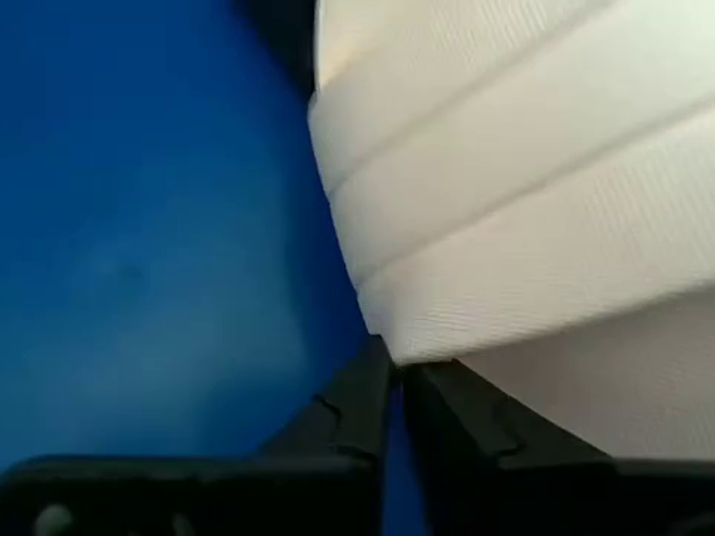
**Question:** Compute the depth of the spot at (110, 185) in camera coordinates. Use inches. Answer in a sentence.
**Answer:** The distance between the lens and the spot at (110, 185) is 6.1 inches.

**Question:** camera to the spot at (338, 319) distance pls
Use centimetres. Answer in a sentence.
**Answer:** The spot at (338, 319) lies at roughly 16.1 centimetres from the camera.

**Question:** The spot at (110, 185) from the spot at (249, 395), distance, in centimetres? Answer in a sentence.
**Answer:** The straight-line distance between the spot at (110, 185) and the spot at (249, 395) is 8.3 centimetres.

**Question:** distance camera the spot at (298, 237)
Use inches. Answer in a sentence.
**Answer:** Along the camera's viewing axis, the spot at (298, 237) is 6.6 inches out.

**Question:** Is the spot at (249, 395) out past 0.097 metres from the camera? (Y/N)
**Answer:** Y

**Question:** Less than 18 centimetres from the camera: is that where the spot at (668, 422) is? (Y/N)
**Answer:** Y

